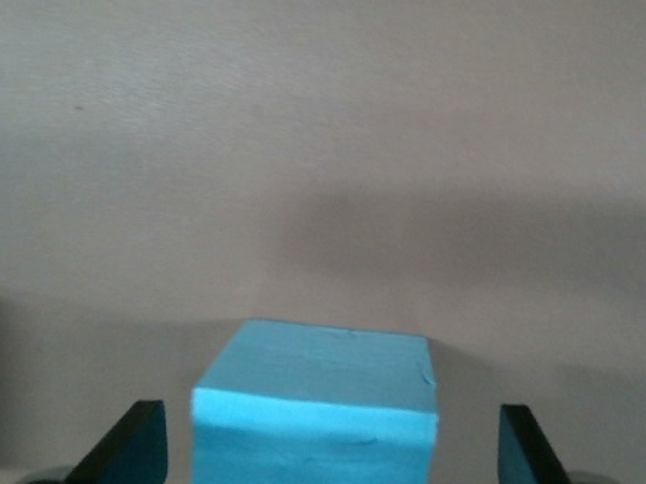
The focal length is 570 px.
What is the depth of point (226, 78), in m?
0.192
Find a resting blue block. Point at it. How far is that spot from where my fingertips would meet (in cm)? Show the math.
Where the fingertips would meet: at (337, 417), depth ≈ 16.4 cm
Resting blue block: at (314, 417), depth ≈ 14.1 cm
Ahead = object depth - fingertip depth = 14.1 - 16.4 = -2.3 cm
Right of the fingertips ≈ -0.4 cm
Down from the fingertips ≈ -0.8 cm
Straight-line distance = √(ahead² + right² + down²) = √((-2.3)² + (-0.4)² + (-0.8)²) = 2.5 cm
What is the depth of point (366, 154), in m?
0.193
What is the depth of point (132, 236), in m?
0.199
